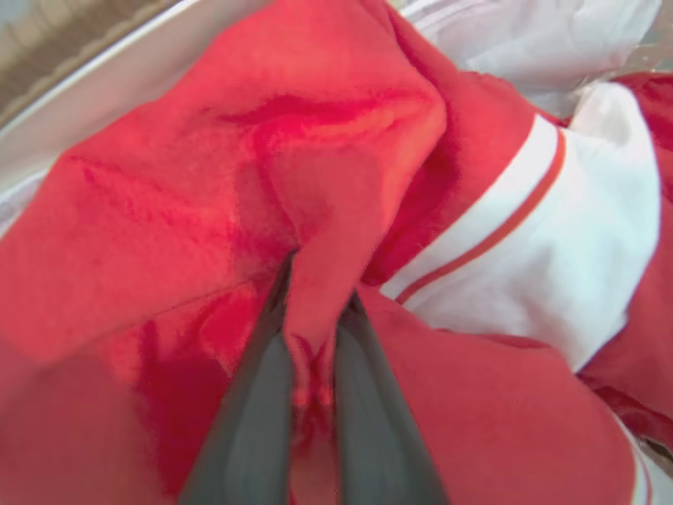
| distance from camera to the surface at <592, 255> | 9.8 cm. |
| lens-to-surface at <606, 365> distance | 12.2 cm. |
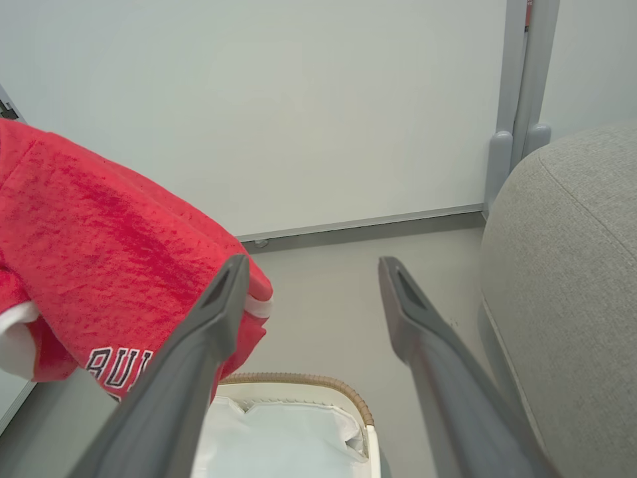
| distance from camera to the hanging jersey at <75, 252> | 15.6 cm. |
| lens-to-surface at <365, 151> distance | 65.7 cm. |
